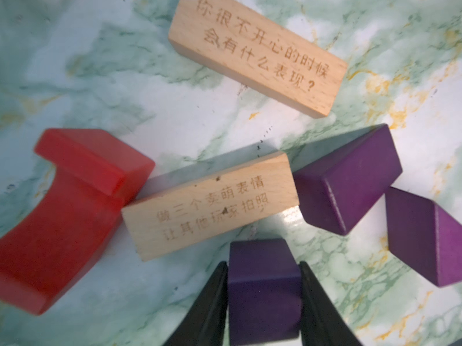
Q1. As the image shows it, is the purple cube located at <264, 269> left or right of the purple triangular wedge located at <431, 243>?
A1. left

Q2. At a 60 mm opening, is the tan engraved wooden block located at <179, 216> too wide for the gripper fingers?
A2. nope

Q3. To place the purple cube located at <264, 269> at the tan engraved wooden block located at <179, 216>, would a person move it down or up in the picture?
A3. up

Q4. When the red wooden arch block located at <31, 265> is moved to the purple cube located at <264, 269>, does it go right or left in the photo?
A4. right

Q5. From the camera's view, does the purple cube located at <264, 269> sit to the right or to the left of the tan engraved wooden block located at <179, 216>?
A5. right

